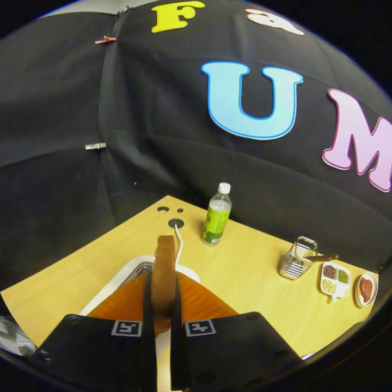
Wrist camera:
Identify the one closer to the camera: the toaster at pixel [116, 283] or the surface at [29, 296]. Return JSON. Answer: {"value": "toaster at pixel [116, 283]"}
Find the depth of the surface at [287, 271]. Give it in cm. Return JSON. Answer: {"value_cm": 41.9}
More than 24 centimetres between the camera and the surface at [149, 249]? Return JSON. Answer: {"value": true}
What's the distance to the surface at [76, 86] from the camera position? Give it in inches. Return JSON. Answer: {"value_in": 18.8}
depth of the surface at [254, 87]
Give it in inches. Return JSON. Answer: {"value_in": 17.8}
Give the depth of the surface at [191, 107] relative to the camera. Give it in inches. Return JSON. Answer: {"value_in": 23.1}
